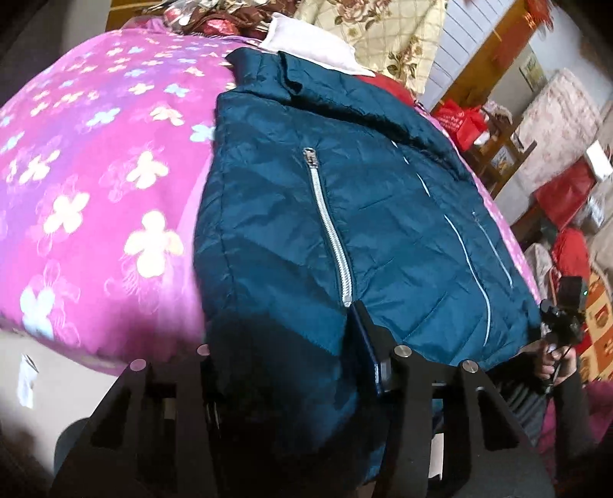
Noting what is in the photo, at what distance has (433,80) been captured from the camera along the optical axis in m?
1.051

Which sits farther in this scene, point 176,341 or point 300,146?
point 300,146

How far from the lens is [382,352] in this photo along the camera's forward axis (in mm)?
76

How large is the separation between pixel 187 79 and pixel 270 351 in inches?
14.80

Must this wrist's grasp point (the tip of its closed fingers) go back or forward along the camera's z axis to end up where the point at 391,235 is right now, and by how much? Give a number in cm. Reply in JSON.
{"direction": "forward", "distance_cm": 4.4}

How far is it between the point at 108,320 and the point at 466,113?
175.1 centimetres

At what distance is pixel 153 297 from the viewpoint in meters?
0.105

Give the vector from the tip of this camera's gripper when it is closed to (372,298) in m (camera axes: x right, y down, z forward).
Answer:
(0.041, -0.007, 0.003)

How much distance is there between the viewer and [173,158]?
16.1 centimetres

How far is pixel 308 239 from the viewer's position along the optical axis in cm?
14.2

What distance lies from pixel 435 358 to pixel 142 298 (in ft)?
0.602

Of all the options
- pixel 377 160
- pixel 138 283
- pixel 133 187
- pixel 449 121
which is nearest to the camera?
pixel 138 283

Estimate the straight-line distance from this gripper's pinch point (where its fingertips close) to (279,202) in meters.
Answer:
0.072

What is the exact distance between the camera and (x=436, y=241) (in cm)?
19.7

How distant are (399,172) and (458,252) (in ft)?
0.372

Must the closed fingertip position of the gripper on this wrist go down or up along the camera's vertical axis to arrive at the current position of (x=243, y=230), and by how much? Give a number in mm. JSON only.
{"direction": "up", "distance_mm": 46}

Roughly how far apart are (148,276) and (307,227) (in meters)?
0.100

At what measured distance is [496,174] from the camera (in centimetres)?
115.1

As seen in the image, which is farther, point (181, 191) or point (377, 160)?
point (377, 160)

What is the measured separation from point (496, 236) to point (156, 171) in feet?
1.740

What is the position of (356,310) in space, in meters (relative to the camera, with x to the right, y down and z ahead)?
(0.024, 0.027, 0.105)

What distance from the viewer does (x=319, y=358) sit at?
0.302ft

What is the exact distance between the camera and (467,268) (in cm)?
20.1

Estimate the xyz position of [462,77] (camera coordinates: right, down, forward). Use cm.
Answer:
(105.7, -115.9, 97.9)

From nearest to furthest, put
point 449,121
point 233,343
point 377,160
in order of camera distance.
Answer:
point 233,343
point 377,160
point 449,121

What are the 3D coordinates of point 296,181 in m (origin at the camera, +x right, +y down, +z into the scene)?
(-0.005, -0.053, 0.173)

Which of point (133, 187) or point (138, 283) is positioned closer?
point (138, 283)
